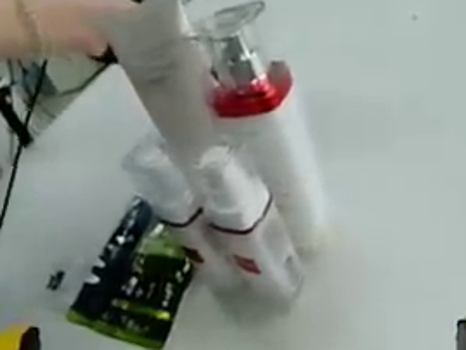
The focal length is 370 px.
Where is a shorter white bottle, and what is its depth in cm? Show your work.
Location: (243, 217)
Opposite edges: (220, 240), (277, 211)
Span in pixels = √((277 − 220)² + (240 − 211)²) = 64 px
Real span ≈ 3.3 cm
Distance = focal length × real span ÷ span in pixels = 370 × 3.3 ÷ 64 = 19.1 cm
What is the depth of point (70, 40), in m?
0.308
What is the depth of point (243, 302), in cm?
24.3
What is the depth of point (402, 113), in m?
0.334
